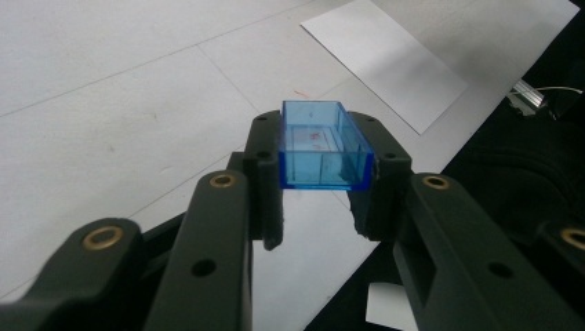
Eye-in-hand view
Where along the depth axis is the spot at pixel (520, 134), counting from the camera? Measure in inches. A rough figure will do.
About 12 in.
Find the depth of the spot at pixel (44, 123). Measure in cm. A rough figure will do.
About 17 cm.
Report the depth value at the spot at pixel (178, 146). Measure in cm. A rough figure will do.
About 19 cm.
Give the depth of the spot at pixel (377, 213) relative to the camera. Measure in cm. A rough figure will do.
About 9 cm.
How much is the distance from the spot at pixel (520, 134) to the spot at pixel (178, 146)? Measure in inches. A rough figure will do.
About 13 in.
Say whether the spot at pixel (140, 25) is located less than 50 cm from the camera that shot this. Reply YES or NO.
YES.
